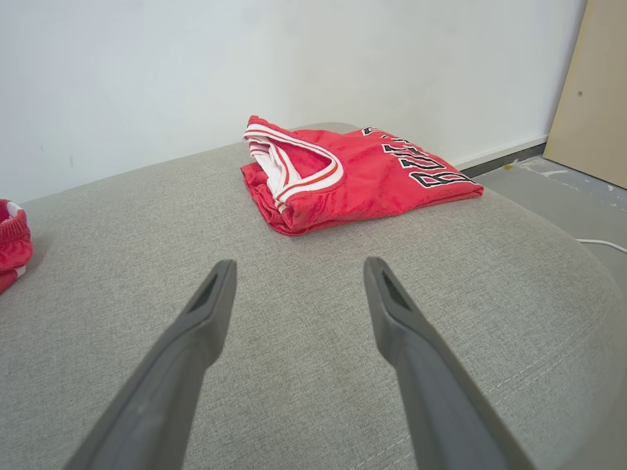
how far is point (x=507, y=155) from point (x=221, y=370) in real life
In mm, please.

The distance is about 1079 mm.

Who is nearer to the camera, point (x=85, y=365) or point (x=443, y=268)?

Point (x=85, y=365) sits closer.

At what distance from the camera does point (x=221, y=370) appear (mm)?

I'd say 190 mm.

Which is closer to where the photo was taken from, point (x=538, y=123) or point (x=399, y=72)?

That would be point (x=399, y=72).

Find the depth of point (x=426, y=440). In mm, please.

Point (x=426, y=440) sits about 59 mm away.

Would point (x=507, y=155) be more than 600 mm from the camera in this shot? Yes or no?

yes

